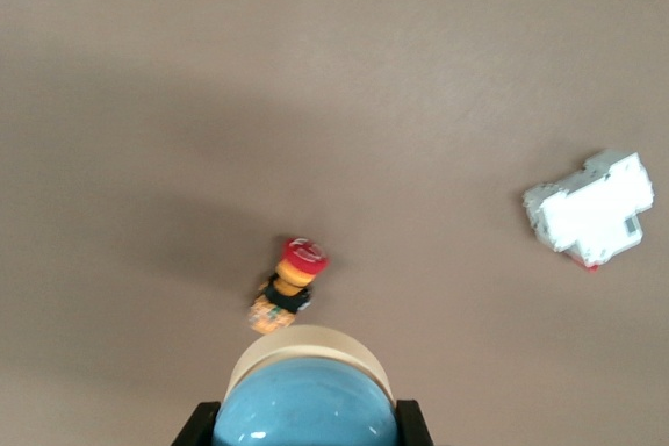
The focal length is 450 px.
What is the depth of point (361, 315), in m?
0.39
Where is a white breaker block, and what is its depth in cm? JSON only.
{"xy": [590, 206], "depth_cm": 32.7}
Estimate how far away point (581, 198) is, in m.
0.33
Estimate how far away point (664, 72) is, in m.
0.33
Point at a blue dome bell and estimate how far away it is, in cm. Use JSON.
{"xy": [306, 440], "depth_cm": 12.0}
